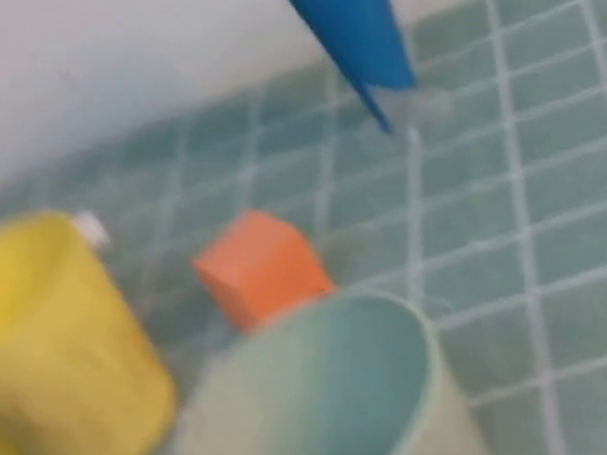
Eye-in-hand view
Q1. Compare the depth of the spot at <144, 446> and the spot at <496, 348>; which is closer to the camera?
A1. the spot at <496, 348>

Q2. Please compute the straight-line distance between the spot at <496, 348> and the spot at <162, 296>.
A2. 16.2 centimetres

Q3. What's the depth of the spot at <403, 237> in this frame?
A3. 39.5 centimetres

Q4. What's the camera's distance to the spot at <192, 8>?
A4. 52.8 centimetres

